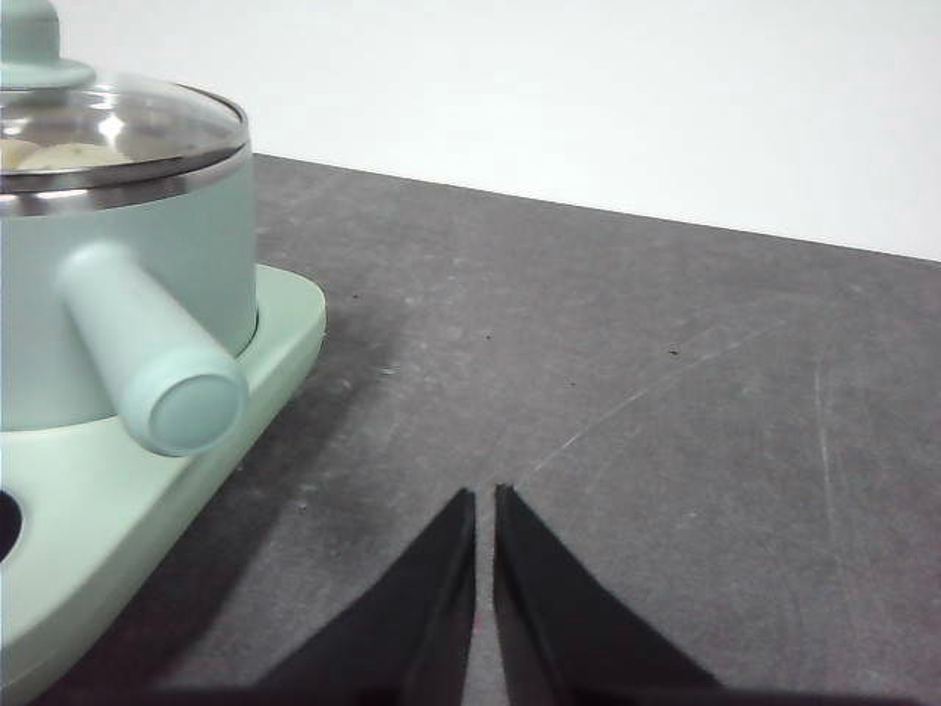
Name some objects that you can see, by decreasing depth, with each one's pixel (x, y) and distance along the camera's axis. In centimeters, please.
mint green cooking pot: [127, 237], 22.0 cm
mint green stove: [146, 347], 17.2 cm

